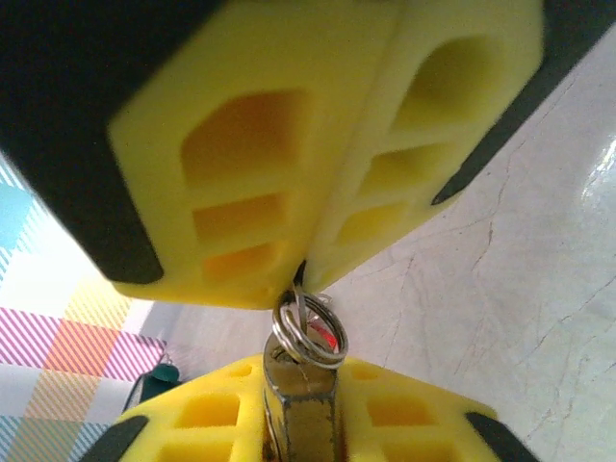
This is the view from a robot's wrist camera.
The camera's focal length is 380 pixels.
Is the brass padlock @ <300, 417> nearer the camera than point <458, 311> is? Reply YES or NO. YES.
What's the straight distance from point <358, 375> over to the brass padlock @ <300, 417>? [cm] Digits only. 2.2
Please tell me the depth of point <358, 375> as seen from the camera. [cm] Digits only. 7.9
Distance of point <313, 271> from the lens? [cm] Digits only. 6.7
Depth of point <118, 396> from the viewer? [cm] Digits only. 65.0
